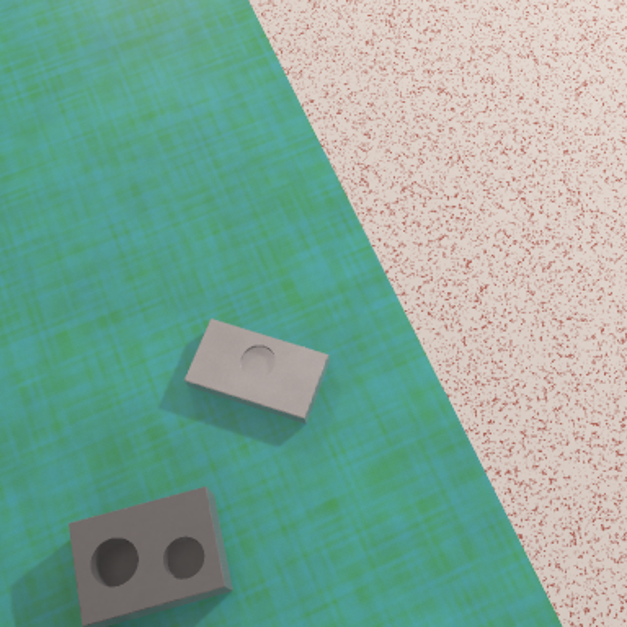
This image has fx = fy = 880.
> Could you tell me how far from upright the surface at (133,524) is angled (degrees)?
90
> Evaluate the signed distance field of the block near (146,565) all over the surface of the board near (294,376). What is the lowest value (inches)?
2.0
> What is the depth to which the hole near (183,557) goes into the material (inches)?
0.4
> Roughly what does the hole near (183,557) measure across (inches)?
0.8
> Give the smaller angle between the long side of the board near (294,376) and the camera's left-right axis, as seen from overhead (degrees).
20
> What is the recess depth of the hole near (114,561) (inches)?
0.7
